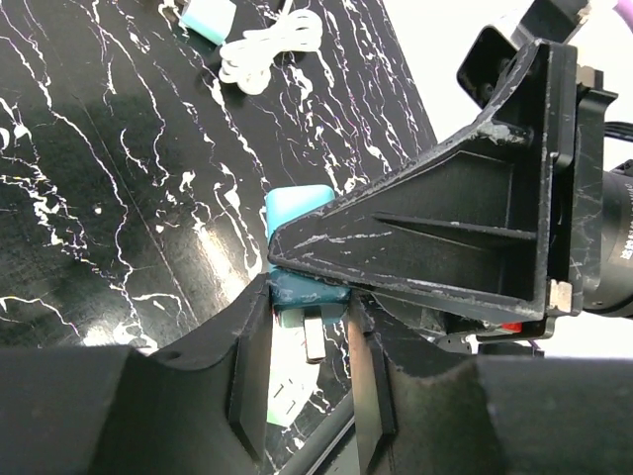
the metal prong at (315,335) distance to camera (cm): 12.7
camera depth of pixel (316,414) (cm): 40.8
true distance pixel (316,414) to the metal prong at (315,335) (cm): 32.0
